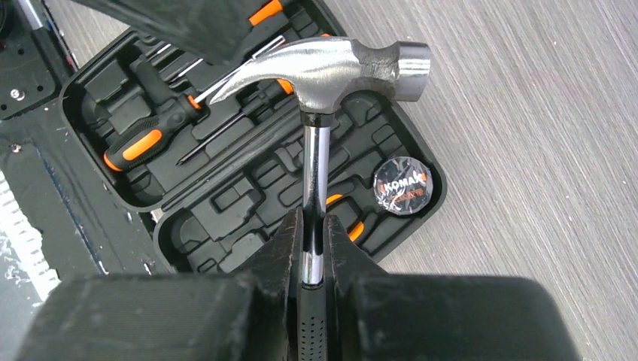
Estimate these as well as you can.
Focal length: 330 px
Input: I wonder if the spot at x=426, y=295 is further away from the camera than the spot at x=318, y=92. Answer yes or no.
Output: no
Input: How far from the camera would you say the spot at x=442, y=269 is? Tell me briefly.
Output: Depth: 32.3 centimeters.
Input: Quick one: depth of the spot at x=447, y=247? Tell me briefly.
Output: I'd estimate 32.3 centimeters.
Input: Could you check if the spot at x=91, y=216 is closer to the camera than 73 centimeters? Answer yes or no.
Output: yes
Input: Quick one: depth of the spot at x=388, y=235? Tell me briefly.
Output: Its depth is about 29.4 centimeters.
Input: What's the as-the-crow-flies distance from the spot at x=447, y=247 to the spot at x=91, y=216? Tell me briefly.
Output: Somewhere around 35.8 centimeters.
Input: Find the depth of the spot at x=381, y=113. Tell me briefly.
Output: I'd estimate 31.3 centimeters.
